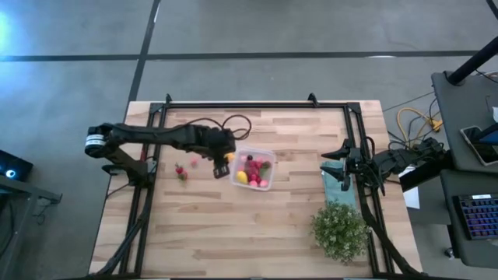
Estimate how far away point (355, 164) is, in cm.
78.1
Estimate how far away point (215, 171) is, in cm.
85.8
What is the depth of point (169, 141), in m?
0.714
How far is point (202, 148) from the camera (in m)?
0.741
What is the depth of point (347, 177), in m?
0.801
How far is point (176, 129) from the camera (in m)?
0.722
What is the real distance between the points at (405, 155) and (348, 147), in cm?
18.4
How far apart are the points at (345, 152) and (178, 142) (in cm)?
56.1
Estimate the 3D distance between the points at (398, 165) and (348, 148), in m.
0.160
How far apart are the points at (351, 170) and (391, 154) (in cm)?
13.4
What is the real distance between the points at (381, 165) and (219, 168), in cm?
51.5
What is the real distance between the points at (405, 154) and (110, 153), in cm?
92.2
